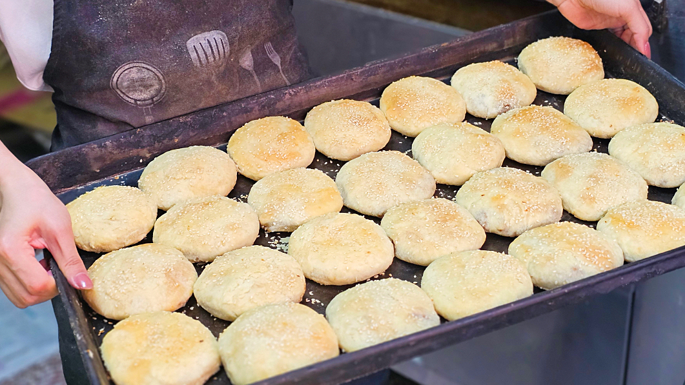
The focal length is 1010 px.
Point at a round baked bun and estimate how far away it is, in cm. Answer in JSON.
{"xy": [565, 253], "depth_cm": 85.7}
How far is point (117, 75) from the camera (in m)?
0.98
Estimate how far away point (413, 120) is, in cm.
104.0
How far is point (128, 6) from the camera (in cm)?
97.2
